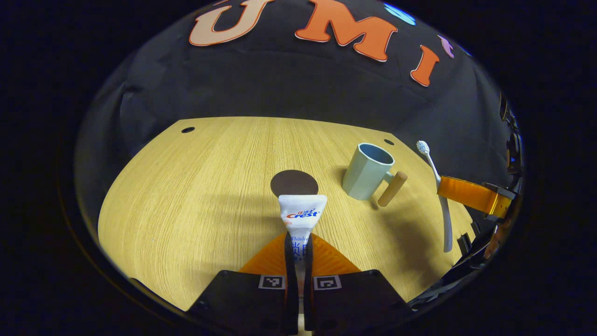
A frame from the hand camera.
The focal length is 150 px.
the dark coaster near [294, 183] vs the spot at pixel [253, 134] nearer: dark coaster near [294, 183]
the spot at pixel [189, 122] vs the cup near [367, 171] nearer: cup near [367, 171]
the spot at pixel [236, 207] vs the spot at pixel [183, 98] nearer: spot at pixel [236, 207]
the spot at pixel [303, 78] vs the spot at pixel [243, 64] nearer: spot at pixel [243, 64]
the dark coaster near [294, 183] to the cup near [367, 171] dist (centimetres): 15.2
the spot at pixel [196, 146] depth estimate (centimetres): 35.8
the spot at pixel [236, 207] distance from the spot at pixel [253, 134] (centimetres): 29.6
